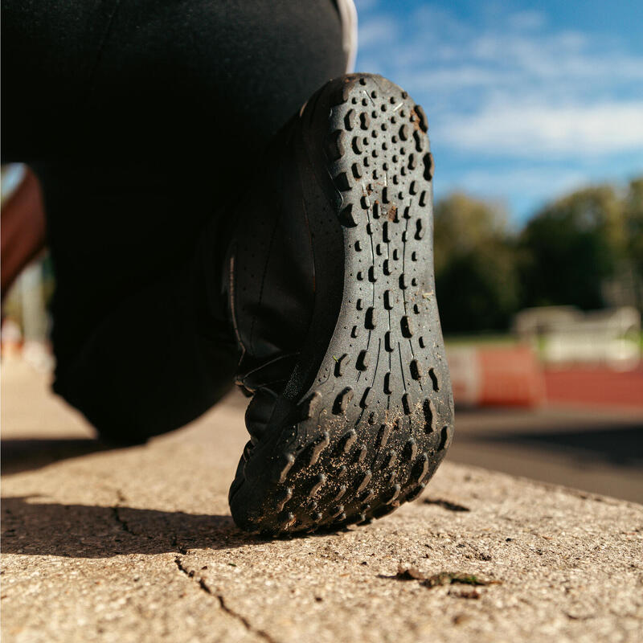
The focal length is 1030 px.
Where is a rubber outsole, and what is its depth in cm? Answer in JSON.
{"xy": [371, 335], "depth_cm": 55.8}
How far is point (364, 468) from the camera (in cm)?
55.8
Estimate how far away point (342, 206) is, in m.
0.559
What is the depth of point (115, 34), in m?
0.567
